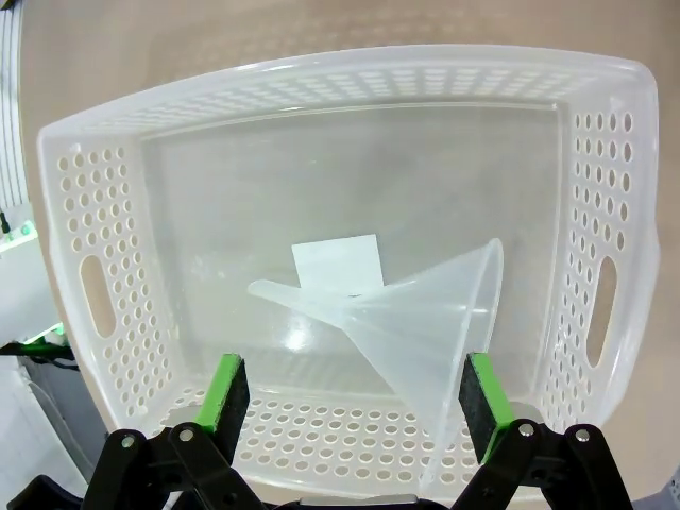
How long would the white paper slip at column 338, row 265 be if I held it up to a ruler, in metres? About 0.051m, I think.
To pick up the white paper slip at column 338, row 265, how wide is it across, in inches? My estimate is 1.3in.
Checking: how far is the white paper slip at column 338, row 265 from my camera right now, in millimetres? Roughly 227mm.
